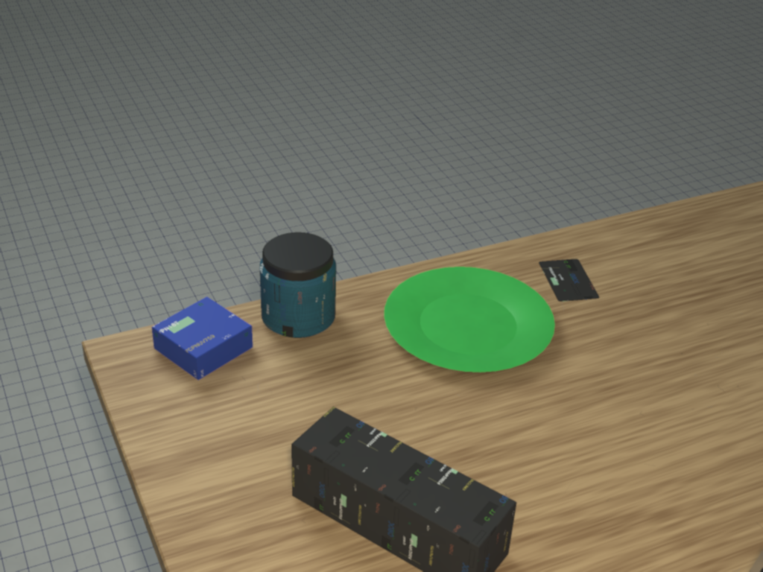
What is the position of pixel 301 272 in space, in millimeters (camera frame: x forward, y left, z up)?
(1216, 89, 15)

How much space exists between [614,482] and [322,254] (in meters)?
0.406

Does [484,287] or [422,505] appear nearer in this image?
[422,505]

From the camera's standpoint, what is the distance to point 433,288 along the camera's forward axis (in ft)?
4.414

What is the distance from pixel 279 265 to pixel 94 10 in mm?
3358

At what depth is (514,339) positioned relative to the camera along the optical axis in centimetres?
127.8

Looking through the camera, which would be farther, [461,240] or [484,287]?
[461,240]

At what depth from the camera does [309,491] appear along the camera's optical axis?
1054 mm

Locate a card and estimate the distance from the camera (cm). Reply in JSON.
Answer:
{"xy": [568, 280], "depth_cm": 138.5}

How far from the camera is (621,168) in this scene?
341.8cm

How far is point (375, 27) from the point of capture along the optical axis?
13.851 ft

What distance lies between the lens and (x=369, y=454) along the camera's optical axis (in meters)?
1.025

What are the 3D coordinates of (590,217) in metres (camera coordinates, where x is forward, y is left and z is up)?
(3.184, -0.607, 0.200)

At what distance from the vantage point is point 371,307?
4.348 feet

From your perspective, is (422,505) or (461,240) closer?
(422,505)

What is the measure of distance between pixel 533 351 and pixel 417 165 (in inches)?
86.01

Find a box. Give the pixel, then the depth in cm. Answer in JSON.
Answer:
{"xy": [400, 497], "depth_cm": 98.4}

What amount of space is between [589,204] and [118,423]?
2.305 meters

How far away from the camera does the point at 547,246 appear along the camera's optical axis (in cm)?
144.7
